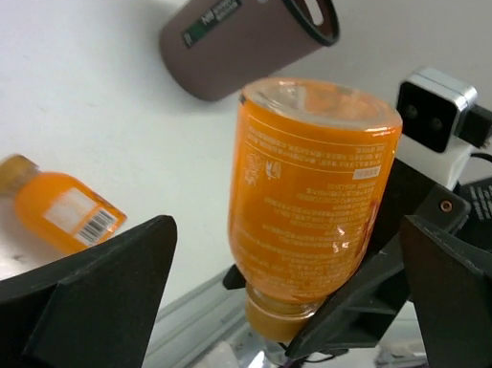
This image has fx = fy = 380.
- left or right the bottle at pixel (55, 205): Left
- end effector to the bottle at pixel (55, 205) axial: 112 millimeters
